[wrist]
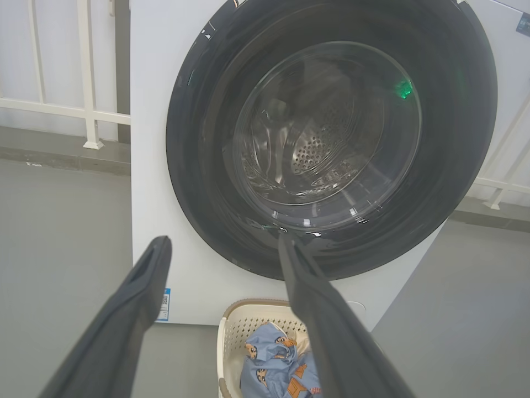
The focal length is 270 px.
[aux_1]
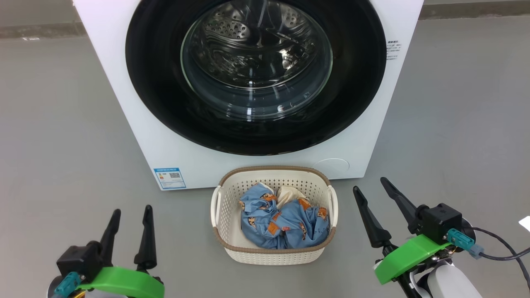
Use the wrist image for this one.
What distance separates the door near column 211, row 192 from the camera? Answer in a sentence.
I'd estimate 0.416 metres.
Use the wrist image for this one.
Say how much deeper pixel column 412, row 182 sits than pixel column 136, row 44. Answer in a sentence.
I'd say 0.162 metres.
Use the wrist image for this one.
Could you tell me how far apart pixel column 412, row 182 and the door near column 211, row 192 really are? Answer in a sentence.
The distance is about 0.326 metres.
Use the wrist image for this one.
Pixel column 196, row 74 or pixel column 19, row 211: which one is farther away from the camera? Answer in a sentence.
Pixel column 19, row 211 is farther.
